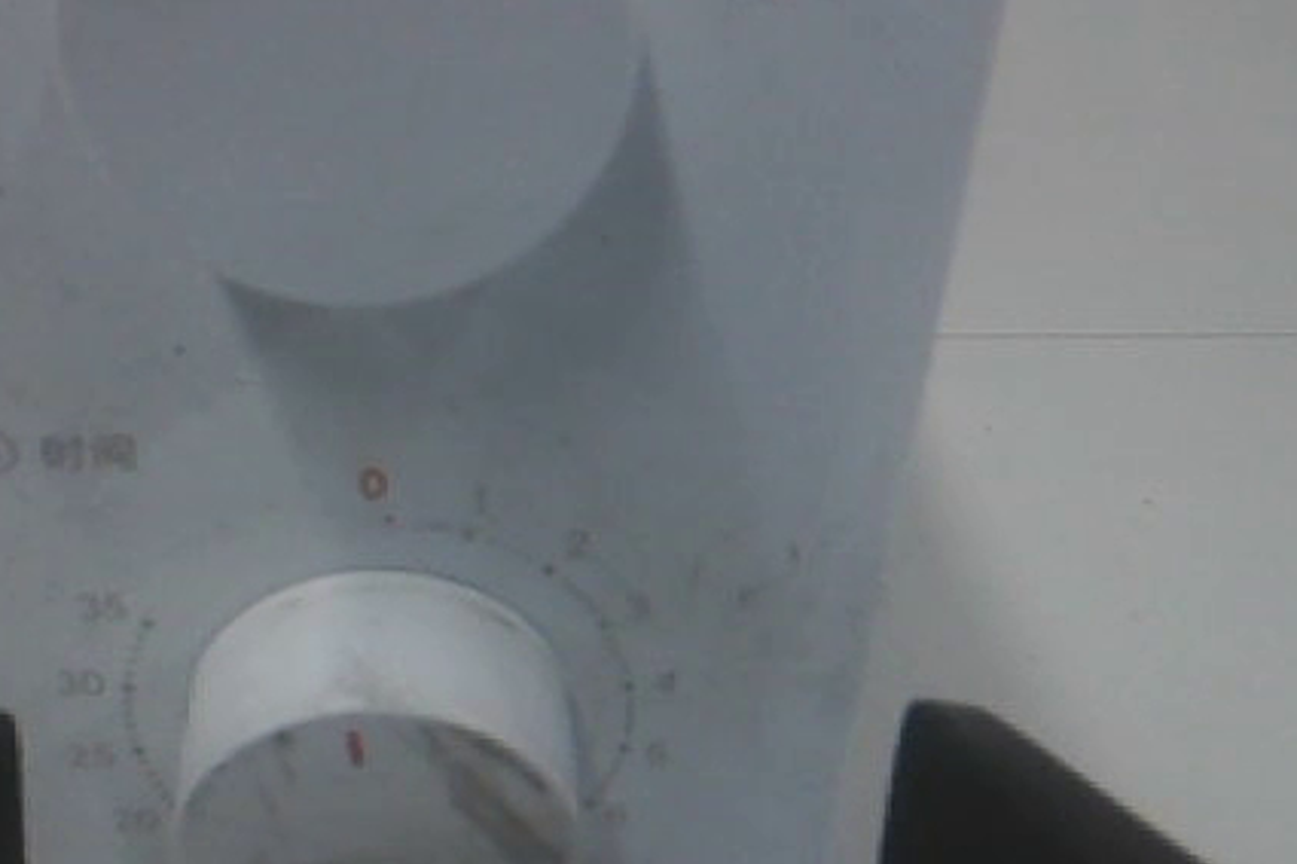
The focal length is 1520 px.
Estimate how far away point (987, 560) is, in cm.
34.4
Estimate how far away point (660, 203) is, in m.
0.119
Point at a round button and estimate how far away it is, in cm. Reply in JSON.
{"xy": [349, 38], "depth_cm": 9.5}
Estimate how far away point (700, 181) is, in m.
0.118
